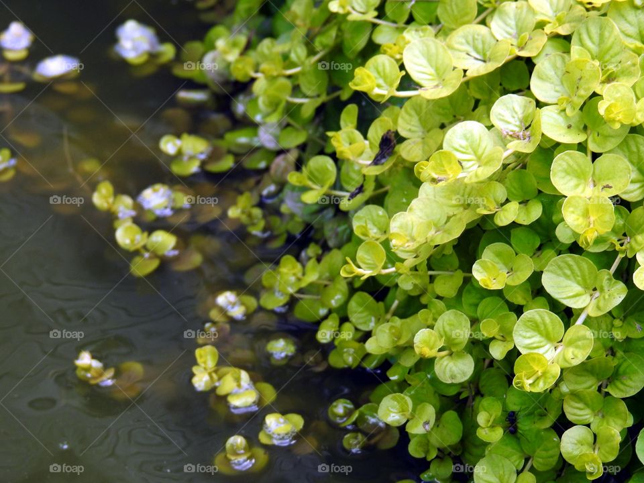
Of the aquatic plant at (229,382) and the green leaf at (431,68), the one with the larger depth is the aquatic plant.
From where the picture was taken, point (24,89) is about 45.9cm away.
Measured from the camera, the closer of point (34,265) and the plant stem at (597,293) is the plant stem at (597,293).
